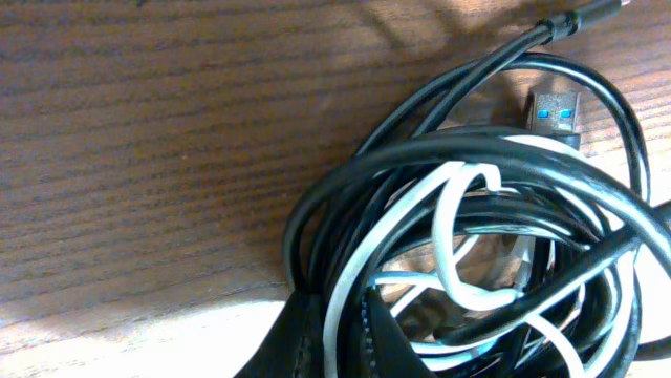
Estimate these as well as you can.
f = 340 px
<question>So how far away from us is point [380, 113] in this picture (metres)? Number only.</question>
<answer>0.094</answer>
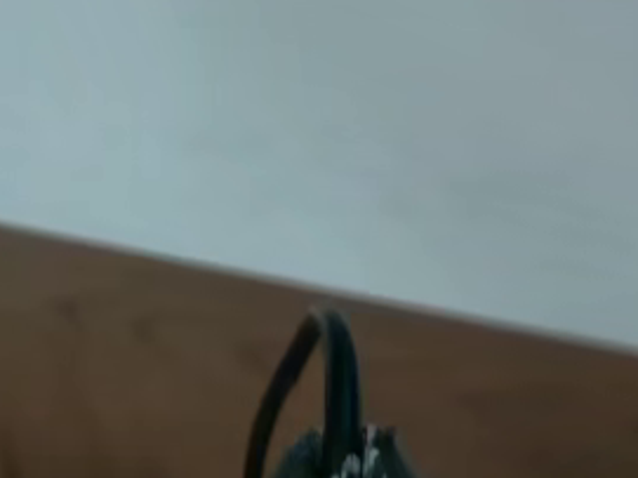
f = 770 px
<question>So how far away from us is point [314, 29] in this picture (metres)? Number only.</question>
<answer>0.618</answer>
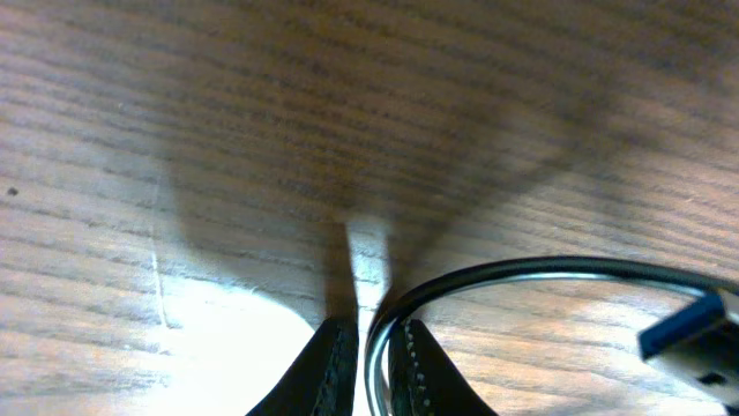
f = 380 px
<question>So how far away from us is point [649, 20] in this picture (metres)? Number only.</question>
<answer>0.071</answer>
